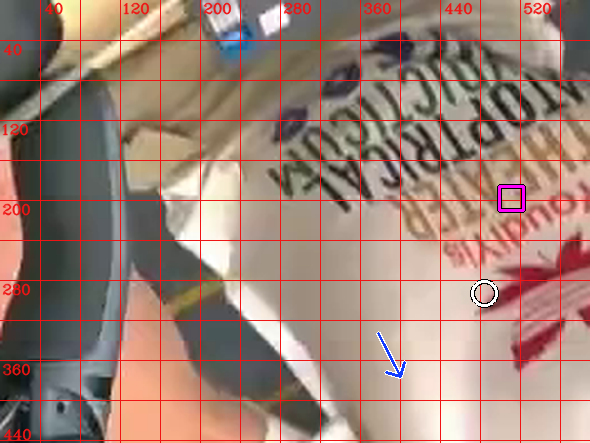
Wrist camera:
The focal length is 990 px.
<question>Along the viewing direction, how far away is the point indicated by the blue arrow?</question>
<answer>682 millimetres</answer>
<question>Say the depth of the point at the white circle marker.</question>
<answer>703 millimetres</answer>
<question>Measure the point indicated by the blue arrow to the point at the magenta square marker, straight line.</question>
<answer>154 millimetres</answer>
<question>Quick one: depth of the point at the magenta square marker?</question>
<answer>744 millimetres</answer>
